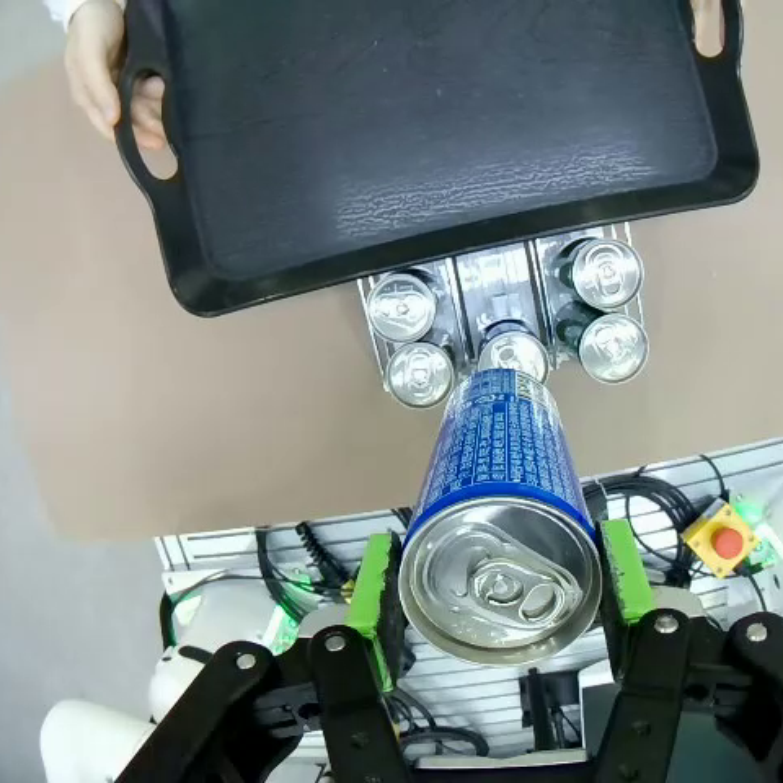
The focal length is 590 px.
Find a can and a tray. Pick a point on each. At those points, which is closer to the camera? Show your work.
Can: at (402, 302), depth ≈ 43.0 cm
Tray: at (354, 137), depth ≈ 35.2 cm
Comparison: 35.2 < 43.0
Answer: tray
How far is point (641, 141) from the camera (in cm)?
34.6
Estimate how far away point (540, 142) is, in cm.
34.9
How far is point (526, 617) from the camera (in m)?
0.139
